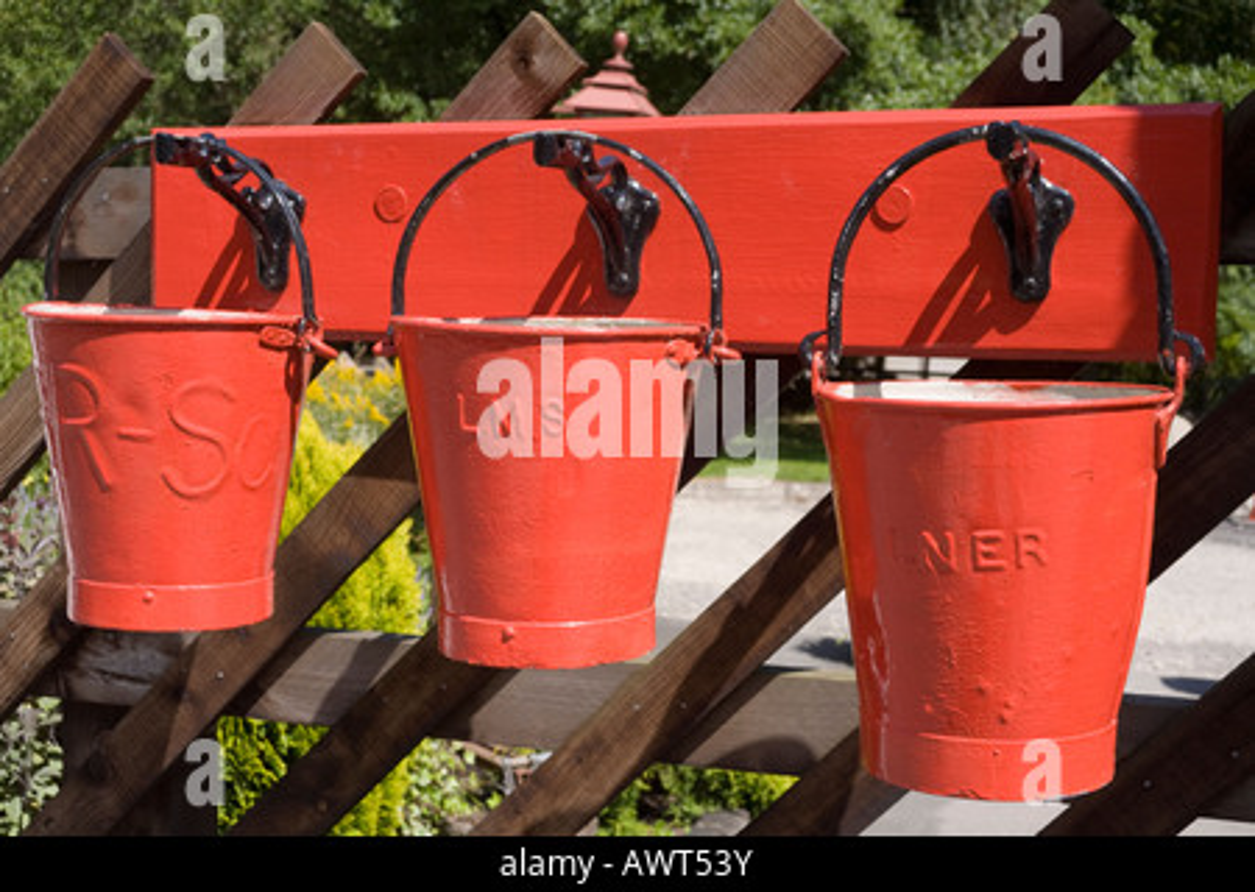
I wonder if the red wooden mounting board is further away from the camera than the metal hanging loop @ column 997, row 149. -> Yes
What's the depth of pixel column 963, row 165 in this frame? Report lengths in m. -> Approximately 2.02 metres
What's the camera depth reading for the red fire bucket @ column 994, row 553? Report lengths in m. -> Approximately 1.69 metres
